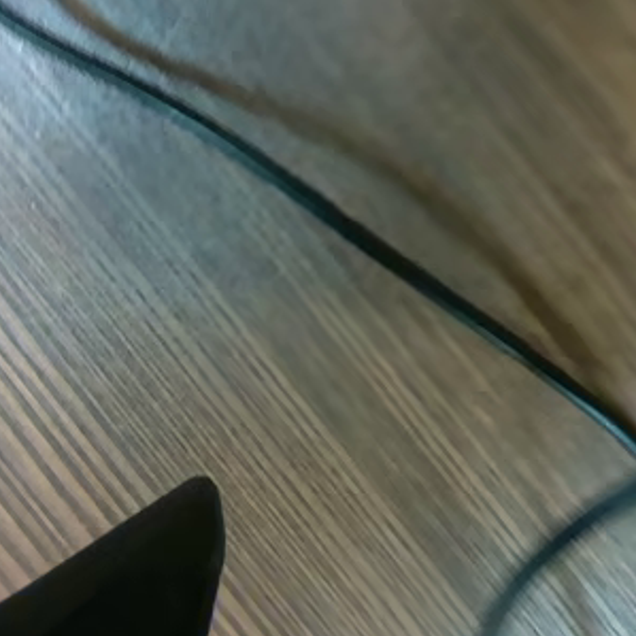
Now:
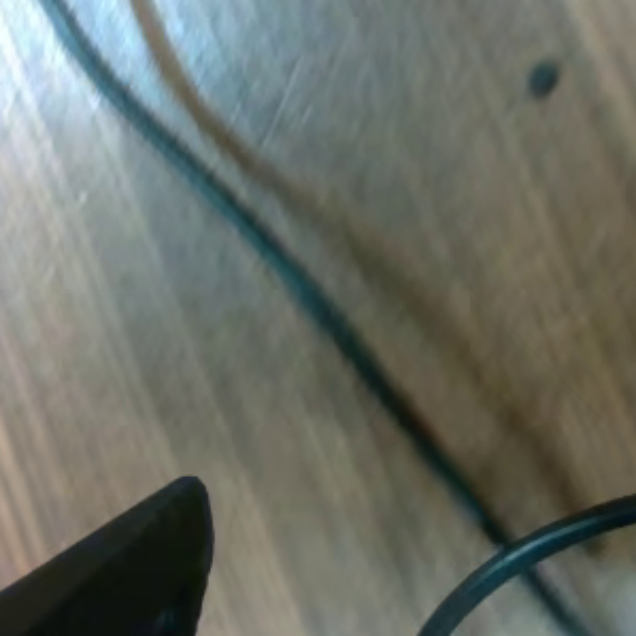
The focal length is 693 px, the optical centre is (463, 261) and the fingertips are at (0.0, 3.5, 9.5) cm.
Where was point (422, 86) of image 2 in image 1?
out of view
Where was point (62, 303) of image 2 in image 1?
[50, 228]
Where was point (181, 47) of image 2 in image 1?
out of view
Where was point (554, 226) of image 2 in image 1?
[416, 18]
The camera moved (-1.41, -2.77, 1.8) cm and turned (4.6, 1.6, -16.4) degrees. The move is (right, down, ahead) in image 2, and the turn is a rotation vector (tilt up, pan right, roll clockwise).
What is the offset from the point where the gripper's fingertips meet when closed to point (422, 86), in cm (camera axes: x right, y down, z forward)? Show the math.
Match in image 1: out of view, so can't triangulate
Estimated depth ≈ 10.6 cm
Right of the camera = (x - centre x) * depth / focal length = (422 - 463) * 10.6 / 693 = -0.6 cm
Down from the camera = (y - centre y) * depth / focal length = (86 - 261) * 10.6 / 693 = -2.7 cm
Offset = (right, down, depth) - fingertips = (-0.6, -2.7, 10.6) - (0.0, 3.5, 9.5) = (-0.6, -6.2, 1.1) cm
Between the fingers? no
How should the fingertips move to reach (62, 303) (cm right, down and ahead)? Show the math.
Match in image 1: (50, 228)
Lens distortion: small
With the camera's turn undone = (50, 228) rotated by (-4.6, -1.6, 16.4) degrees = (45, 164)
Parallax in y = 164 - 303 = -139 px
Pixels from centre = 164 - 261 = -97 px
Depth = (focal length * move down - pixels from centre * move ahead) / parallax = (693 * (-2.77) - (-97) * 1.8) / (-139) = (-1919.61 - (-174.6)) / (-139) = -1745.01 / (-139) = 12.6 cm
Right of the camera = (x - centre x) * depth / focal length = (62 - 463) * 12.6 / 693 = -7.3 cm
Down from the camera = (y - centre y) * depth / focal length = (303 - 261) * 12.6 / 693 = 0.8 cm
Offset = (right, down, depth) - fingertips = (-7.3, 0.8, 12.6) - (0.0, 3.5, 9.5) = (-7.3, -2.7, 3.1) cm
Between the fingers? no
